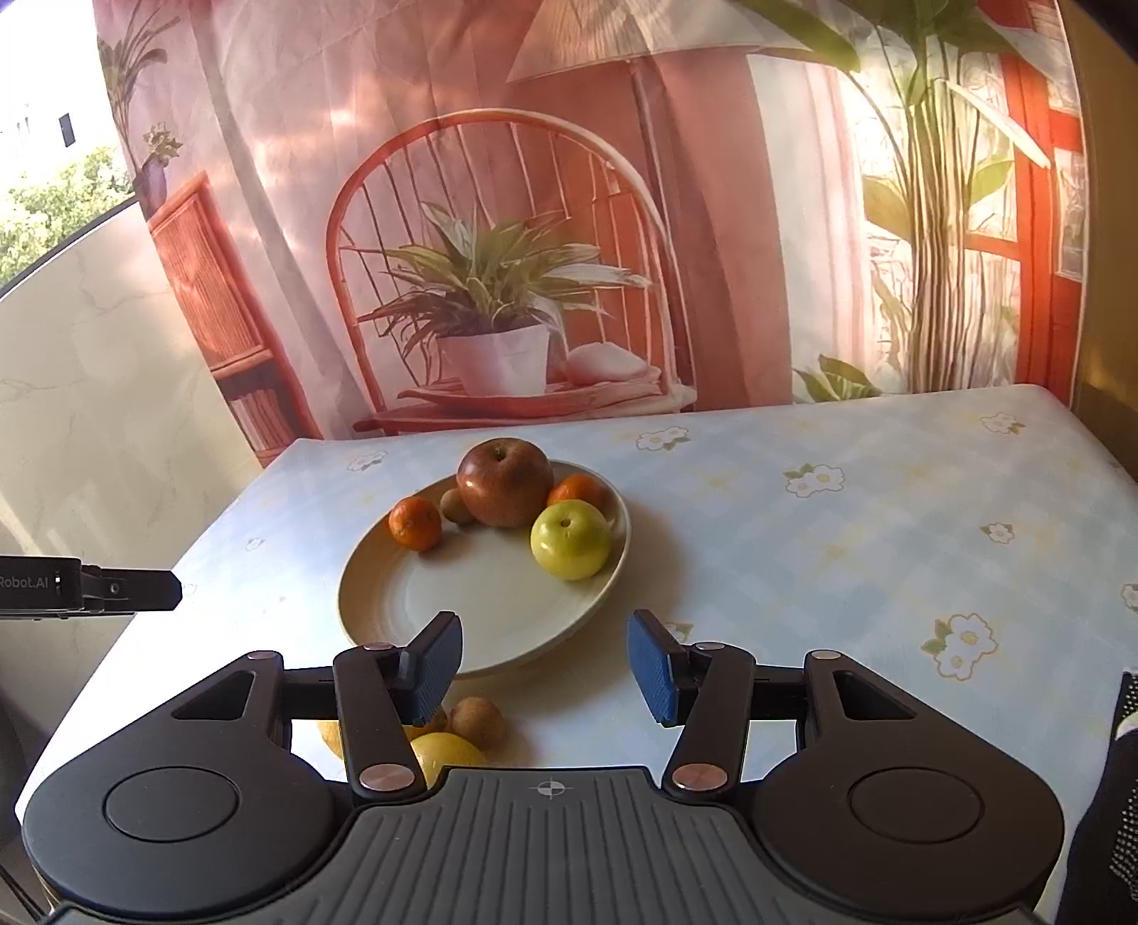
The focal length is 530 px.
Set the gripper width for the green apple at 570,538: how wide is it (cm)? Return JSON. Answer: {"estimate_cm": 4.6}
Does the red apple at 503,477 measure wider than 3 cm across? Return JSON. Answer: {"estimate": true}
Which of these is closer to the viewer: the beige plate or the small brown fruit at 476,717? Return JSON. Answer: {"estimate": "small brown fruit"}
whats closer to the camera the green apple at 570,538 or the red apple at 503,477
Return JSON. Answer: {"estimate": "green apple"}
